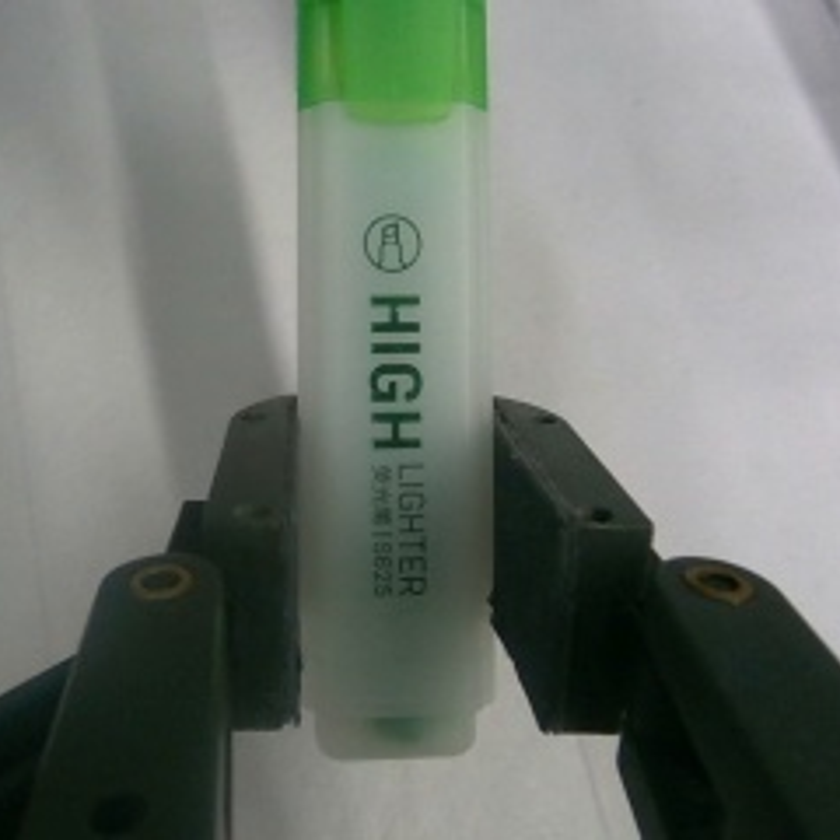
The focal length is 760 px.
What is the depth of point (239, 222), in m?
0.164
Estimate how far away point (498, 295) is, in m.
0.172
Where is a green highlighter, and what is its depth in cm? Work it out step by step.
Location: (393, 306)
Edge pixels: (302, 379), (488, 379)
Size in pixels = 488 - 302 = 186 px
True size ≈ 2.0 cm
Depth = focal length × true size / size in pixels = 760 × 2.0 / 186 = 8.2 cm
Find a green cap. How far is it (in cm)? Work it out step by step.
Location: (390, 50)
Edge pixels: (299, 61), (484, 61)
Size in pixels = 484 - 299 = 185 px
True size ≈ 2.0 cm
Depth = focal length × true size / size in pixels = 760 × 2.0 / 185 = 8.2 cm
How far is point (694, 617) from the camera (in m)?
0.064
